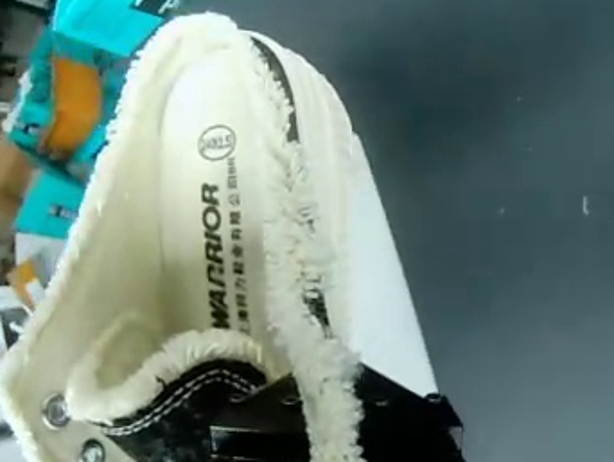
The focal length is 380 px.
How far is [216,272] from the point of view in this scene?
5.02 inches

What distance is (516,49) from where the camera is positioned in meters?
0.279

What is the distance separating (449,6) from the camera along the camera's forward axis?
308 mm

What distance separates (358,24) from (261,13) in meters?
0.139

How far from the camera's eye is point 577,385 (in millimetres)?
247

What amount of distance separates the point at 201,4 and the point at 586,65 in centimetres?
50.2

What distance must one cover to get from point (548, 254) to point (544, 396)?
12.6 centimetres

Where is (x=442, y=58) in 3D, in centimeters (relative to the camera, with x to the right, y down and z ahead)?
(12.5, -16.2, 31.4)

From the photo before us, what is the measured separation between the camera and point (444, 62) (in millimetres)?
313

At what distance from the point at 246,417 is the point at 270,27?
44.1 cm

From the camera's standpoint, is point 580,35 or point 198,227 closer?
point 198,227

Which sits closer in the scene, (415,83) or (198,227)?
(198,227)

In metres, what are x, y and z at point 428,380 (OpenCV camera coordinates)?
(0.104, 0.131, 0.303)

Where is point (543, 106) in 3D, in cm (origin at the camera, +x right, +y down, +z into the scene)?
(20.2, -10.8, 27.0)

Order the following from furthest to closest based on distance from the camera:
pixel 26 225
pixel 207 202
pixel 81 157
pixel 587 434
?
pixel 81 157 → pixel 26 225 → pixel 587 434 → pixel 207 202

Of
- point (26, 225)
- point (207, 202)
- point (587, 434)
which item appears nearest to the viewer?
point (207, 202)

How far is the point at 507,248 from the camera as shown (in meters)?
0.286

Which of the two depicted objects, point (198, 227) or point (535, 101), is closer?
point (198, 227)

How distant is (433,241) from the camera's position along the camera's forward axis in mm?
317

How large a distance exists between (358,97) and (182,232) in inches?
10.94

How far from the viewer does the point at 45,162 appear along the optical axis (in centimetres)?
133.4

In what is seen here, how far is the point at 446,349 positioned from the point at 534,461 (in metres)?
0.148

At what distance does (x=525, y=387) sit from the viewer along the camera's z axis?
10.66 inches
